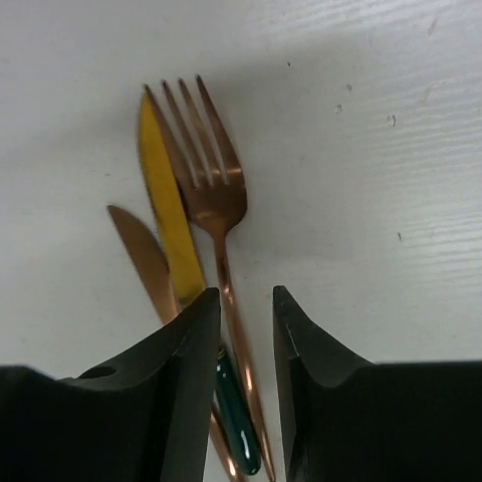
Toward the copper fork seen at (206, 176) in the image: is the copper knife seen at (143, 256) moved up or down?
up
Would the copper knife seen at (143, 256) have to shift to the right or to the left to be centred horizontally in the shot?
right
Which way do you shift the gripper sideways to narrow the gap between it and the gold knife seen at (166, 201)?
left
Gripper needs to line up with the copper fork seen at (206, 176). Right or left?
left
